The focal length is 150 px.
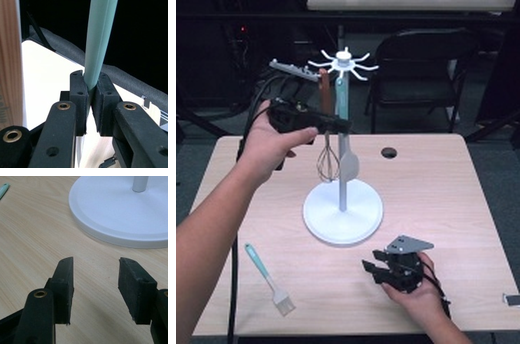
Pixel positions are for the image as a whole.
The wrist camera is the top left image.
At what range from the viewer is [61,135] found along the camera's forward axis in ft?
0.19

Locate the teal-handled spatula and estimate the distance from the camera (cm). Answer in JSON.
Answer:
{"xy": [99, 42], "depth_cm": 7.6}

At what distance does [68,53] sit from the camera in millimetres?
1450

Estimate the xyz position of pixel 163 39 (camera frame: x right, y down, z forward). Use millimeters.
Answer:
(543, -304, 1058)

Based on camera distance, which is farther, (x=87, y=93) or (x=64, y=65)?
(x=64, y=65)

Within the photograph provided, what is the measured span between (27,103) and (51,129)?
0.42 meters

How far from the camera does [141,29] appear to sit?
107.6cm

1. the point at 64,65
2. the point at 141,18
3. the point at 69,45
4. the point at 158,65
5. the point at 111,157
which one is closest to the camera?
the point at 111,157

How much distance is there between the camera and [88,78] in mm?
94

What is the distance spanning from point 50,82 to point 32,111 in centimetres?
12.6

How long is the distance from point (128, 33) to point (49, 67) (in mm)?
803

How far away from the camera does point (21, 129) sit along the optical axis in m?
0.06

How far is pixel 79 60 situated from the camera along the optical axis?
1.44 meters

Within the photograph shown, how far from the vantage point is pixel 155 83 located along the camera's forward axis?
139.3 cm

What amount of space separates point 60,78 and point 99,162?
0.972ft

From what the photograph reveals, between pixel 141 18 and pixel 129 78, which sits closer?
pixel 141 18

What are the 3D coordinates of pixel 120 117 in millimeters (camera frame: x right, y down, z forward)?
(17, 16, 72)

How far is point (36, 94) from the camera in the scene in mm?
478
